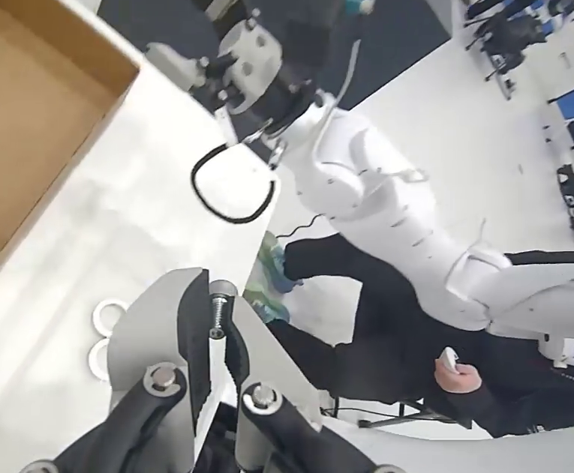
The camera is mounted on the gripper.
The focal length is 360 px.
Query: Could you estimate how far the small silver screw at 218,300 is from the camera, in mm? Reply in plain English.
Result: Approximately 128mm.
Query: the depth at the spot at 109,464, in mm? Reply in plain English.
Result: The spot at 109,464 sits about 59mm away.
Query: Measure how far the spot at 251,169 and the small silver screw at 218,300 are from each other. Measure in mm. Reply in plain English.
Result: I'd say 563mm.
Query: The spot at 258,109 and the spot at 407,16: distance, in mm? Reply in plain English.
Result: The distance is about 766mm.
